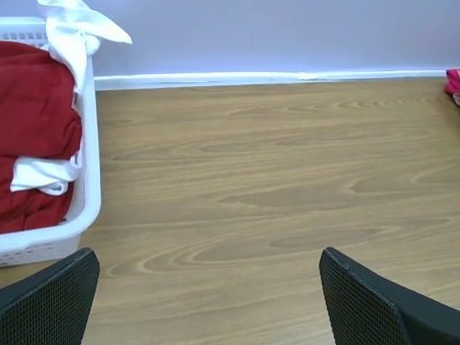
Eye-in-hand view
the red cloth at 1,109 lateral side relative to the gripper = left
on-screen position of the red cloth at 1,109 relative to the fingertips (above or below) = above
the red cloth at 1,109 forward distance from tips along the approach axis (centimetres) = 26
